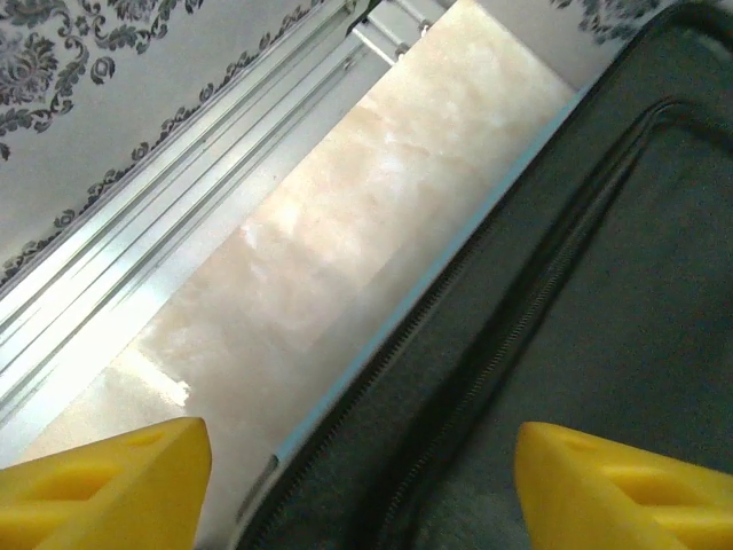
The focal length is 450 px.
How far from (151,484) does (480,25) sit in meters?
0.347

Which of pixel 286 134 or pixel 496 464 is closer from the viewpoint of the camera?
pixel 496 464

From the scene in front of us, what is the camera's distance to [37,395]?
0.225m

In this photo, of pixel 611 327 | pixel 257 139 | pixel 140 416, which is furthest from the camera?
pixel 257 139

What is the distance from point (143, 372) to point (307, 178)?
0.136 m

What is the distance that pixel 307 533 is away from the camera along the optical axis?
0.382ft

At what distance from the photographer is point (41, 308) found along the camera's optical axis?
238mm

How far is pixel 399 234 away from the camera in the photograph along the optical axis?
0.269 meters

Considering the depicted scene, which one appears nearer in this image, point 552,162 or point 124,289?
point 552,162

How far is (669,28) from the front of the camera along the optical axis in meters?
0.225

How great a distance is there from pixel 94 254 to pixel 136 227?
0.089 feet

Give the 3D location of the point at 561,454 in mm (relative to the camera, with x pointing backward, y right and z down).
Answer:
(-75, 34, 29)

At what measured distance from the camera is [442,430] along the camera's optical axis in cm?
13.7

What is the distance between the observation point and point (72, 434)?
0.209 metres

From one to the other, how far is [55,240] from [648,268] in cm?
30.2

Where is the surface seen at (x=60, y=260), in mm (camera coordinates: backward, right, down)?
(-247, -166, -10)

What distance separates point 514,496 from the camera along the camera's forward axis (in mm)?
143
